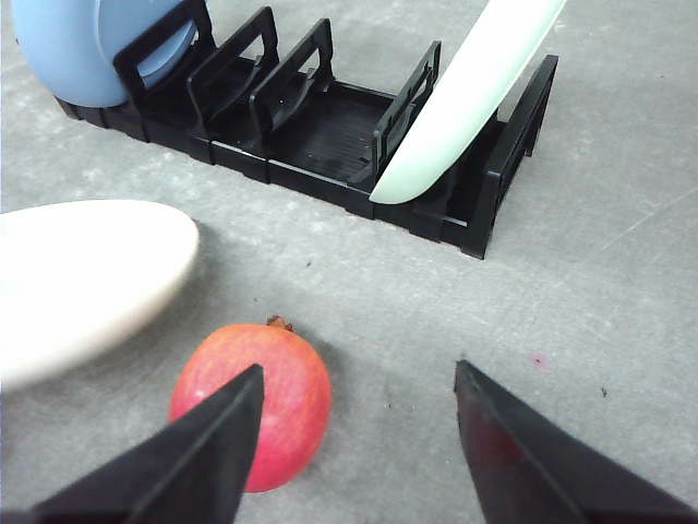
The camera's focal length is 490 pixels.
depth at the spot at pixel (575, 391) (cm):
27
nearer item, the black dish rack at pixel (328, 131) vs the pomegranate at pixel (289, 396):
pomegranate
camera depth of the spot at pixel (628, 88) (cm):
41
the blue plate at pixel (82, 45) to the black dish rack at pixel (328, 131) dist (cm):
18
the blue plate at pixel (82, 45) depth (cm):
34
